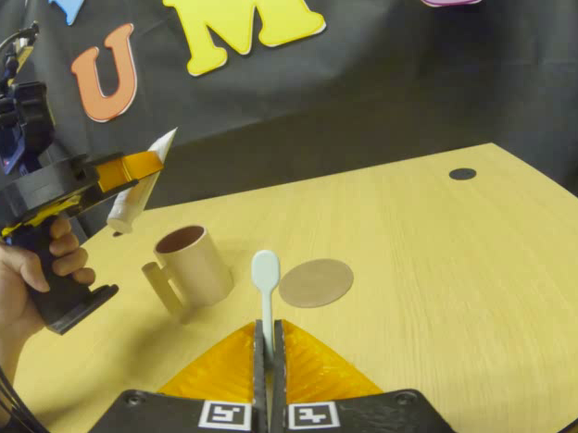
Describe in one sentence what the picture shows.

A gripper holds a pale spoon over a light wooden table with a mug and a flat round disc on it, while a hand at the left operates another gripper holding a white tube-like object, in front of a black backdrop with colourful letters.

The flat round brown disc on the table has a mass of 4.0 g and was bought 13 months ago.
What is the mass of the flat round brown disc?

4.0 g

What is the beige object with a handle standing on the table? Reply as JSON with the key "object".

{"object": "mug"}

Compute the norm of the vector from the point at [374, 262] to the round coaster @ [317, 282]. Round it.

0.07 m.

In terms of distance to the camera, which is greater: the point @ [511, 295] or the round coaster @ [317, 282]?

The round coaster.

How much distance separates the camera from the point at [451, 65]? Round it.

0.45 m.

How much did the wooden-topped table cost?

Can't tell from the photo.

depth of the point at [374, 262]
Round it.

0.34 m.

